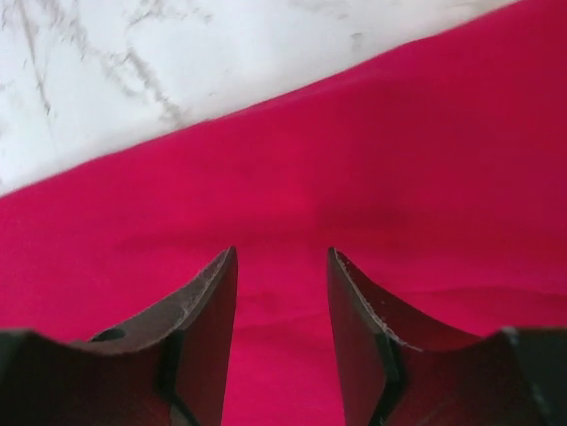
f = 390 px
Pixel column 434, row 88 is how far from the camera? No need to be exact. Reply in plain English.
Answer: Around 18 centimetres.
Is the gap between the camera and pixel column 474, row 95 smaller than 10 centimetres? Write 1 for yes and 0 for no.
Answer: 0
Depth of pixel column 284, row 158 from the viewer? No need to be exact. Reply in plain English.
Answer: About 21 centimetres.
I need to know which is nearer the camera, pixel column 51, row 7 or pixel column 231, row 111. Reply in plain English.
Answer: Closer: pixel column 231, row 111
